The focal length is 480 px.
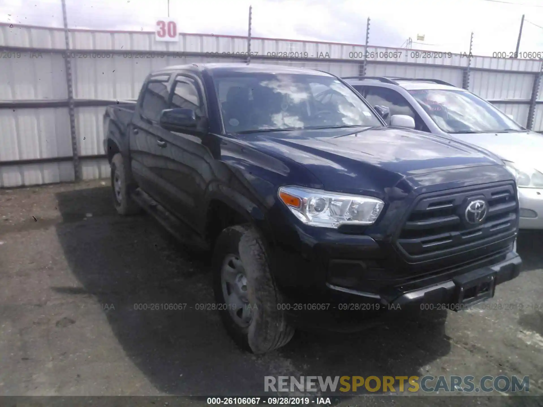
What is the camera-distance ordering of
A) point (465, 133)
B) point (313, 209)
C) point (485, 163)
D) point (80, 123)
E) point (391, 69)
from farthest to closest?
point (391, 69), point (80, 123), point (465, 133), point (485, 163), point (313, 209)

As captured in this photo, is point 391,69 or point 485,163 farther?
point 391,69

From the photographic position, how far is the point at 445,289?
2717mm

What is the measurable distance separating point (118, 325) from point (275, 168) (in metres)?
1.78

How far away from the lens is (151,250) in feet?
16.9

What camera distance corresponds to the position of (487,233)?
2.95 meters

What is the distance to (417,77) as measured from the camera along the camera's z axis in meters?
10.9

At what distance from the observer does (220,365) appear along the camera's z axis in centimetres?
310

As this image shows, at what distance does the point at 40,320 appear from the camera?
363 cm

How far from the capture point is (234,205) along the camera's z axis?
10.1 feet

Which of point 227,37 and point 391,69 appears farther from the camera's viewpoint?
point 391,69

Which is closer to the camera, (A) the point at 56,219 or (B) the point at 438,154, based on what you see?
(B) the point at 438,154

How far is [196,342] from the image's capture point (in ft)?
11.0

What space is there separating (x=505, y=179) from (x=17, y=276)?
420cm

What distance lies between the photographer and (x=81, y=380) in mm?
2934

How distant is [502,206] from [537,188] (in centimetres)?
193

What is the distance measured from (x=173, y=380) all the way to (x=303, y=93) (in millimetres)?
2527

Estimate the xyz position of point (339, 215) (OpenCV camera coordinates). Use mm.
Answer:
(371, 66, 2600)

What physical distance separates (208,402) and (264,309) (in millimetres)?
626

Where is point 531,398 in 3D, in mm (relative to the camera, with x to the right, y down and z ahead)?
(1551, 1165, 2834)

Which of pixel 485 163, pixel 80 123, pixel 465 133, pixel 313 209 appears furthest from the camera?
pixel 80 123

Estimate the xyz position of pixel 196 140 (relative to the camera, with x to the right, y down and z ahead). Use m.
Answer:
(-0.59, -0.50, 3.73)

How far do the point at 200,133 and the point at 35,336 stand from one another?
1.90 metres
